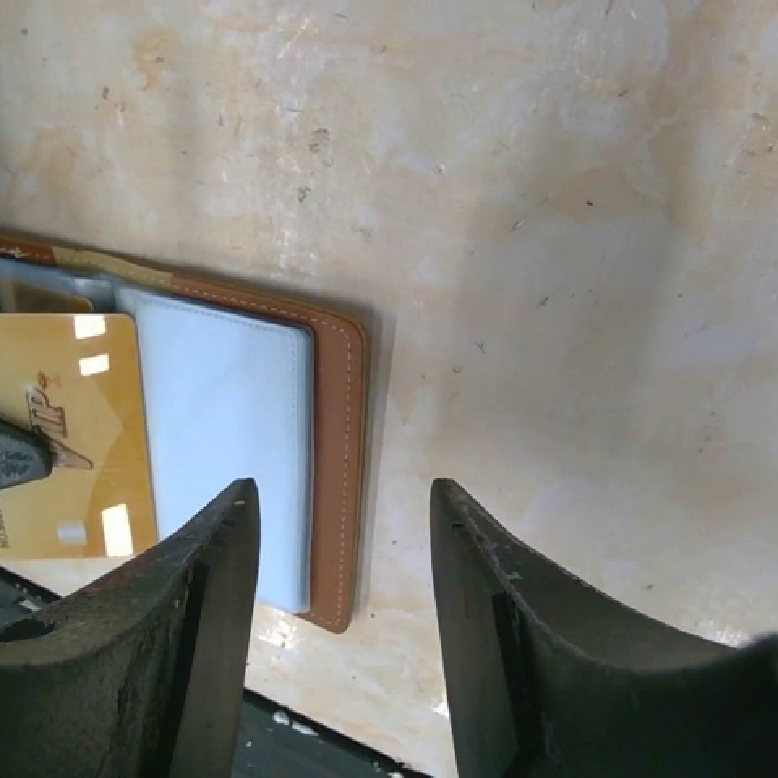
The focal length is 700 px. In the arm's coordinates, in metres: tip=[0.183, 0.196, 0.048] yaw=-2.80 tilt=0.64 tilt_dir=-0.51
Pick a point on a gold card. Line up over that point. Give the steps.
Gold card: at (41, 368)
Going straight down, the gripper lands at: (410, 423)
Offset right in the image ≈ -0.101 m
Offset up in the image ≈ 0.006 m
Image right, in the arm's axes = (cos(yaw), sin(yaw)) = (cos(-2.80), sin(-2.80)) = (-0.942, -0.335)
Image up, in the arm's axes = (-sin(yaw), cos(yaw)) = (0.335, -0.942)
Move = offset right × image right + offset up × image up = -0.101 × (-0.942, -0.335) + 0.006 × (0.335, -0.942) = (0.097, 0.028) m
New position = tip + move = (0.183, 0.196) + (0.097, 0.028) = (0.280, 0.224) m
Length of the move = √(0.097² + 0.028²) = 0.101 m
Lined up already (within 0.02 m)? 0.101 ≥ 0.02, so no
